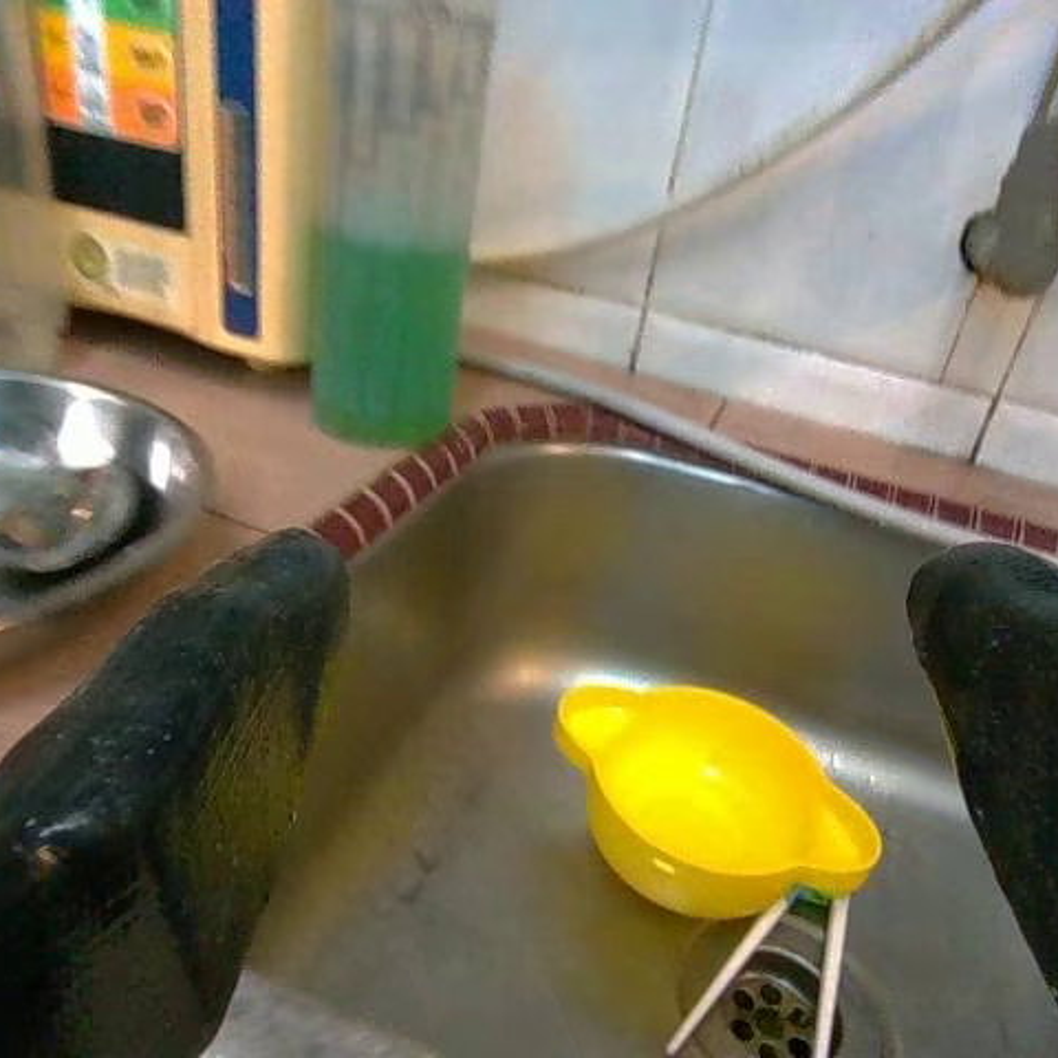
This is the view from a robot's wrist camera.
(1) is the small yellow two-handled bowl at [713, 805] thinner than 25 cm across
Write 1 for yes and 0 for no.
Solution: 1
